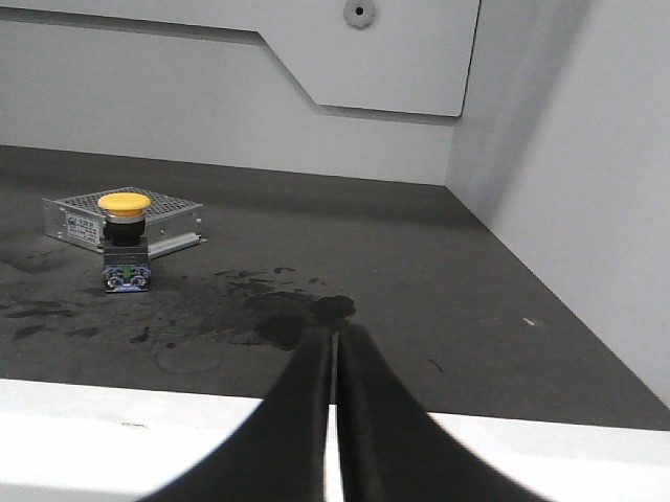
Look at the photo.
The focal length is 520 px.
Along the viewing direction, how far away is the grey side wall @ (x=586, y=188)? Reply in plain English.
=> 48.1 centimeters or so.
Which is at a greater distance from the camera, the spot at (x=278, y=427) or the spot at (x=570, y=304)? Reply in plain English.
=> Farther: the spot at (x=570, y=304)
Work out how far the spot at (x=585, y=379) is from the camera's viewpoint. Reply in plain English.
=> Approximately 36.5 centimeters.
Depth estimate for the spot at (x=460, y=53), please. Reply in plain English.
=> Somewhere near 90.5 centimeters.
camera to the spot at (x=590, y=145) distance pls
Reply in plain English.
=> The depth is 48.3 centimeters.
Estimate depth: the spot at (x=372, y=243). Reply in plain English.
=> I'd say 61.5 centimeters.
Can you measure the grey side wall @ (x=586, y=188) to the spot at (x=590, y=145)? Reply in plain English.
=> It comes to 4.0 centimeters.
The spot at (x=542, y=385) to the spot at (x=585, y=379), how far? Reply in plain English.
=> Best guess: 3.7 centimeters.
